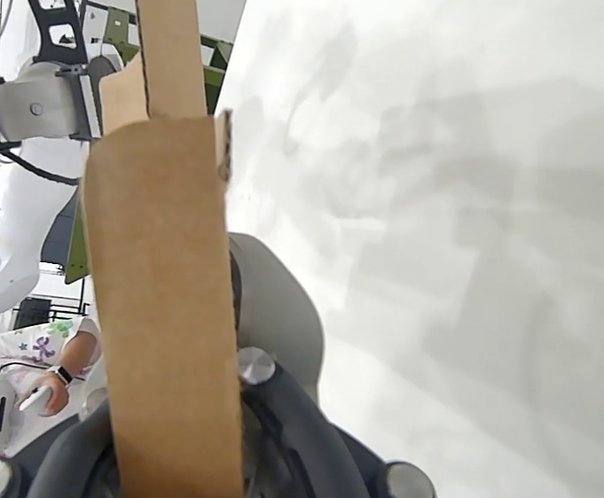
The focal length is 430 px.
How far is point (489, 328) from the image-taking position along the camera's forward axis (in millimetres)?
208

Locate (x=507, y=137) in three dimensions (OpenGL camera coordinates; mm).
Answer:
(93, 51, -213)

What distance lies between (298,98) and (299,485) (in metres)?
0.371

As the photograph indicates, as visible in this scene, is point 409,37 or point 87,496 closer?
point 87,496

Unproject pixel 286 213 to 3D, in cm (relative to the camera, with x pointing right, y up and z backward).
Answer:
(-1.7, 3.2, -39.2)

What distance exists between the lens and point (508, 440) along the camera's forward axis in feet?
0.630

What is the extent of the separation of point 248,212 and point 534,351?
32.9 cm

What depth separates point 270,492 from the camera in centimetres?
8.1

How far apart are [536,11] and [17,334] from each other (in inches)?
43.36

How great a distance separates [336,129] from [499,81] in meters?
0.136

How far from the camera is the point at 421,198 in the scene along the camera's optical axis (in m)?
0.254

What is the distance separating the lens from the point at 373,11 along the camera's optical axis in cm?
31.1

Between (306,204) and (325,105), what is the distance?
0.265 feet

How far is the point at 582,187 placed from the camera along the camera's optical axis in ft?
0.594

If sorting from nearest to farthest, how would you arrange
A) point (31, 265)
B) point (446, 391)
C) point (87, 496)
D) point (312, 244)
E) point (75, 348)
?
point (87, 496) → point (446, 391) → point (312, 244) → point (31, 265) → point (75, 348)

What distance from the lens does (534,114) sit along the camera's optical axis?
0.662ft

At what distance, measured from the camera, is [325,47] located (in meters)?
0.364

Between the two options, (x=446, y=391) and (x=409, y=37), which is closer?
(x=446, y=391)

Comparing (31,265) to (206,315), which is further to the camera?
(31,265)

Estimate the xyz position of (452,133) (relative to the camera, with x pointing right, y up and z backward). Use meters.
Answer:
(0.078, 0.061, -0.240)

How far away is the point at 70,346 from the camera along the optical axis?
0.892m

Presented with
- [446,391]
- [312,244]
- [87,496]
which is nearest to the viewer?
[87,496]

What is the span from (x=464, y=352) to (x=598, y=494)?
75 mm
